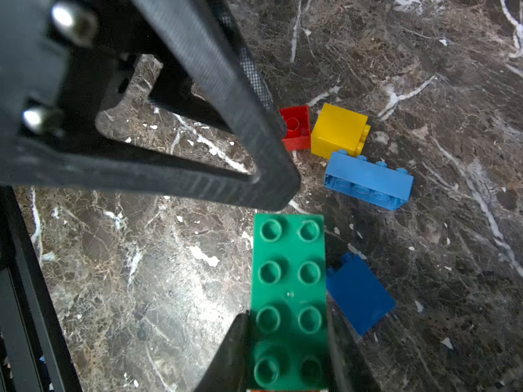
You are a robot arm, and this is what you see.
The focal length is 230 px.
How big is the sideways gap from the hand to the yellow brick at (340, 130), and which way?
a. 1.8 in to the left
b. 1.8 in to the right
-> b
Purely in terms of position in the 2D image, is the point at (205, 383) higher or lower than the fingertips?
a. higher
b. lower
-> b
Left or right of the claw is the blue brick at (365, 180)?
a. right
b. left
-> a
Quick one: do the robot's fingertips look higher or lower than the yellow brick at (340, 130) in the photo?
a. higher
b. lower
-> b
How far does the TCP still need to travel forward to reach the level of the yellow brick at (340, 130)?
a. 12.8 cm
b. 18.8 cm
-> a
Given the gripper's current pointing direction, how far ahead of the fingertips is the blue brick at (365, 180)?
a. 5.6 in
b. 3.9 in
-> b
